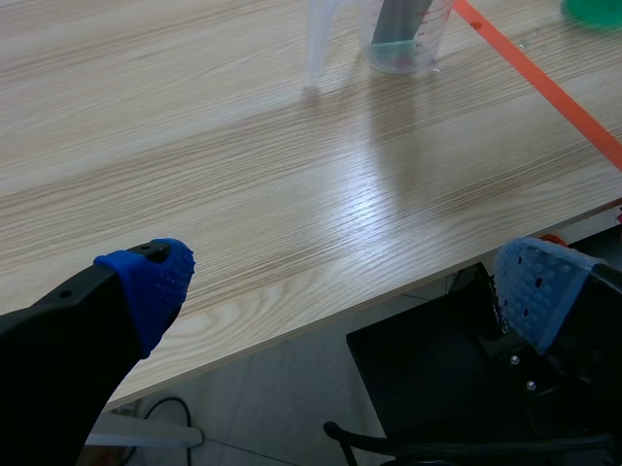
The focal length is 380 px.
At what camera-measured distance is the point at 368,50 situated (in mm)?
346

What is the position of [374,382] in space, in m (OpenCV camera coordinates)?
(0.071, 0.168, 0.449)

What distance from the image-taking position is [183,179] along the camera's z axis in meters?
0.32

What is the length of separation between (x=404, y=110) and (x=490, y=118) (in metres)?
0.07

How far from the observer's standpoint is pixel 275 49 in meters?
0.39

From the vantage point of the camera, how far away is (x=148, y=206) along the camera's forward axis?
1.005 ft

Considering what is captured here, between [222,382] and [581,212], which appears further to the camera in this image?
[222,382]

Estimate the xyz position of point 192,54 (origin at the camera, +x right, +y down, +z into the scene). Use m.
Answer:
(-0.126, -0.193, 0.393)

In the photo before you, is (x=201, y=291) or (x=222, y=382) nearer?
(x=201, y=291)

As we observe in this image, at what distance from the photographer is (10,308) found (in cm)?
27.4

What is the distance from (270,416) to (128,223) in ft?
2.21

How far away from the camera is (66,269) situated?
28.5 centimetres

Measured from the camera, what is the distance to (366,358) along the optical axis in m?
0.46

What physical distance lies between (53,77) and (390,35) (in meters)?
0.34

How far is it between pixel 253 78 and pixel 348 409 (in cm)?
71.4

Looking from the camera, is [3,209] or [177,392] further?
[177,392]

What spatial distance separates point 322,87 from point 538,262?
1.002 ft

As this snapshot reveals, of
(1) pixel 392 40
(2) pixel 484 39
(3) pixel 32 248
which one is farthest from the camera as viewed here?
(2) pixel 484 39

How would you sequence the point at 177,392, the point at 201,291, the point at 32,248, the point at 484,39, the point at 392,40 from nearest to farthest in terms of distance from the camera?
the point at 201,291, the point at 32,248, the point at 392,40, the point at 484,39, the point at 177,392

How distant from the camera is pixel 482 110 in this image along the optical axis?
329 mm

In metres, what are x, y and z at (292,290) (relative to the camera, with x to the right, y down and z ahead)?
(-0.015, 0.035, 0.263)

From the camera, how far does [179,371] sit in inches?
9.57

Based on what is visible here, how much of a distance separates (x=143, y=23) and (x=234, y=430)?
77.3 cm
